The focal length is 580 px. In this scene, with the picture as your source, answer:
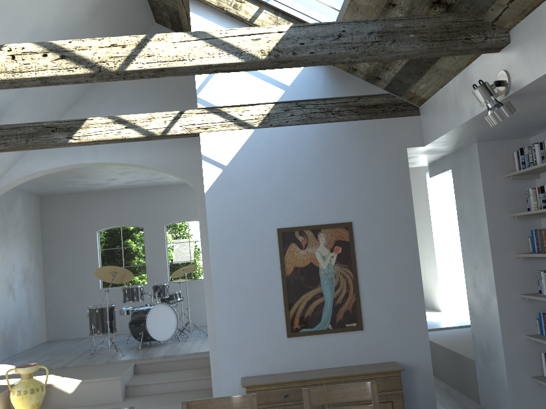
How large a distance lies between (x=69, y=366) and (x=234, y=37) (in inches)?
250

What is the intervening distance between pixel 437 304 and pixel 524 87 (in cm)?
752

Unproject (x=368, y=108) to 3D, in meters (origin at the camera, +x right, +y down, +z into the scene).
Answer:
(0.96, -0.97, 5.79)

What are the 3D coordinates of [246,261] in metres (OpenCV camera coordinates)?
(-0.26, 0.55, 5.56)

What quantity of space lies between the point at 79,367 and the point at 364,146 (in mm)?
5339

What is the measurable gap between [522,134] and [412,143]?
3.40 feet

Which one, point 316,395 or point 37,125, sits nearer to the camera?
point 316,395

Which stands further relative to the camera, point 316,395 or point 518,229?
point 518,229

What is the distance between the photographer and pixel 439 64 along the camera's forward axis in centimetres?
473

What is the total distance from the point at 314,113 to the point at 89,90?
9.54 ft

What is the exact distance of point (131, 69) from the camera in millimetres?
3684

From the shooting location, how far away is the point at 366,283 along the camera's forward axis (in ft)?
18.4

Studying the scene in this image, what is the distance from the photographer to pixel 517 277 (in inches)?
224

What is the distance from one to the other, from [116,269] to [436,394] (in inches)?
204

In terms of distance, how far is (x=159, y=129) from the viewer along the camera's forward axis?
565cm

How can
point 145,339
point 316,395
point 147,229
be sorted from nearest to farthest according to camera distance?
1. point 316,395
2. point 145,339
3. point 147,229

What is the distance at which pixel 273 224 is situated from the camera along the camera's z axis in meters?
5.61

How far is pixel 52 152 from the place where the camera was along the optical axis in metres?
6.83

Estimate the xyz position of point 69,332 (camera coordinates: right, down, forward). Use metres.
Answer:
(-4.10, 2.58, 11.66)

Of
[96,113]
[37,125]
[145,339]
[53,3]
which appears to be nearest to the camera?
[53,3]

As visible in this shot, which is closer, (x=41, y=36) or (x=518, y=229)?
(x=41, y=36)

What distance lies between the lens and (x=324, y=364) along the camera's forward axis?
552cm

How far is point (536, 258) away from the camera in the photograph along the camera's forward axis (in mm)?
5611
